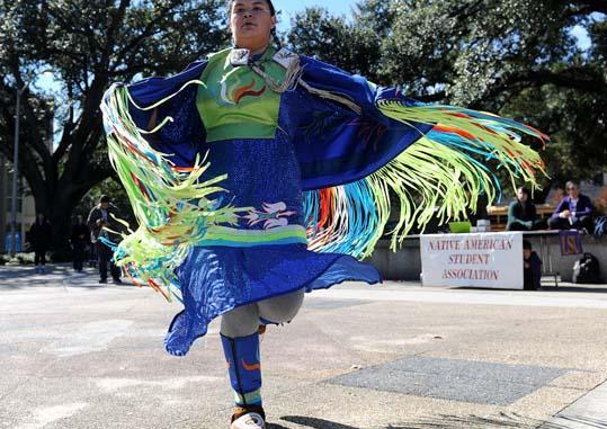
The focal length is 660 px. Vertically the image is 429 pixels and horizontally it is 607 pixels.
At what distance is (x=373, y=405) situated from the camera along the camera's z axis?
3146 millimetres

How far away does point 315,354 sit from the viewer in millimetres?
4545

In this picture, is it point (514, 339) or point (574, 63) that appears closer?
point (514, 339)

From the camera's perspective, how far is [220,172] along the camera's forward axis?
3.00m

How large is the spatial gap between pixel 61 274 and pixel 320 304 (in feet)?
35.4

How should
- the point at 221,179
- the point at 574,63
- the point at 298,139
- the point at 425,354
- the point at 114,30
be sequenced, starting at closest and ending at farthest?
1. the point at 221,179
2. the point at 298,139
3. the point at 425,354
4. the point at 574,63
5. the point at 114,30

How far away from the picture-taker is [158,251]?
2817mm

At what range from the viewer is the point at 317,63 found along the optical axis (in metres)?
3.24

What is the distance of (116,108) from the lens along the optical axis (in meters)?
3.00

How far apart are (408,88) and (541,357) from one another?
13939 mm

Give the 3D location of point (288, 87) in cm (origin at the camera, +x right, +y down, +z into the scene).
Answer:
(-7, -60, 313)

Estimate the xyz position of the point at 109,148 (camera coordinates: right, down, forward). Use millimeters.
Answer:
(-836, -287, 2893)

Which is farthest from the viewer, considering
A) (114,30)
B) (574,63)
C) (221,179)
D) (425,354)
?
(114,30)

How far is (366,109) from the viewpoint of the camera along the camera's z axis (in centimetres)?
319

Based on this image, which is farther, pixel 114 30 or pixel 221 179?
pixel 114 30

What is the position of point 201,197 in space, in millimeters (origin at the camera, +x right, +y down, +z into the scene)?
(-419, -69, 2732)

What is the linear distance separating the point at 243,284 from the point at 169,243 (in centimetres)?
36

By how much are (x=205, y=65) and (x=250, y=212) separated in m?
0.84

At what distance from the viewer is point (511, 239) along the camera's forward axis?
385 inches

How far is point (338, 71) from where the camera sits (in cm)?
324

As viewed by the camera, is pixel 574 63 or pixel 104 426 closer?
pixel 104 426

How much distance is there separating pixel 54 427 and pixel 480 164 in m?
2.38

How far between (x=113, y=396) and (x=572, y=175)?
84.2 feet
